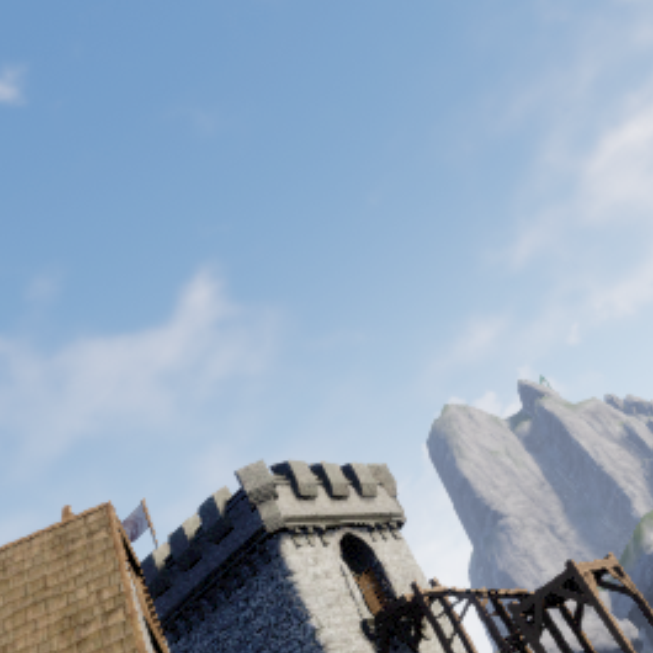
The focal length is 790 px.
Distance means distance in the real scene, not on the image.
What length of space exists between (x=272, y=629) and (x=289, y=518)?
4.58m

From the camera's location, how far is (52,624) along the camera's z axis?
446 inches

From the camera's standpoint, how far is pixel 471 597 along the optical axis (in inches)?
1424

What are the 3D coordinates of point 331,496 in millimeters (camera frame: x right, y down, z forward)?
(-40, 8281, 41224)

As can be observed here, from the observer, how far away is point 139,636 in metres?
10.7

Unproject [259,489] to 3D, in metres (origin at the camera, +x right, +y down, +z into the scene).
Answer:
(-3.31, 7.32, 37.69)

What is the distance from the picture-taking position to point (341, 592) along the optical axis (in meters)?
37.9

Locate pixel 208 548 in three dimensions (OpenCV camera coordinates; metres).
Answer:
(-5.91, 10.39, 39.33)

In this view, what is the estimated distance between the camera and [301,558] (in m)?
37.5

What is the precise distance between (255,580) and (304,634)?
11.3 ft

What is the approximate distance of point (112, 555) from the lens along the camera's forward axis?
1231 cm

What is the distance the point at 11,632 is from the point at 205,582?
1139 inches

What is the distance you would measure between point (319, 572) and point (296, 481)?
13.5 feet

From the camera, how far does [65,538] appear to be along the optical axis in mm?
12908

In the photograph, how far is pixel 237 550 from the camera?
38114mm

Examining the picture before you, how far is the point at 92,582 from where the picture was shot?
11897 millimetres
